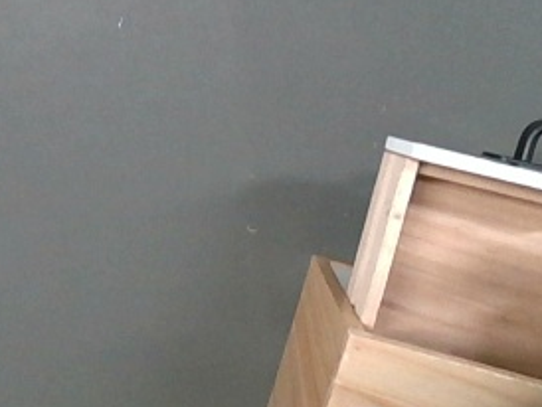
The front-to-back separation from pixel (533, 406) back to pixel (0, 54) is 6.2 inches.
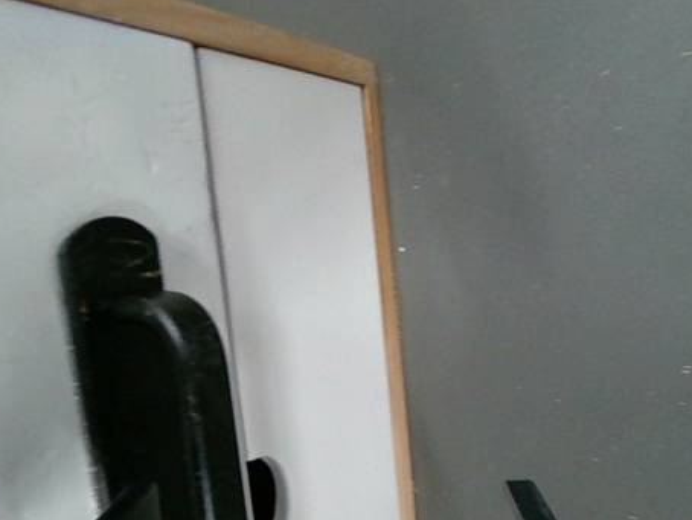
The front-to-back separation from pixel (547, 517) back to pixel (633, 78) is 4.1 inches.
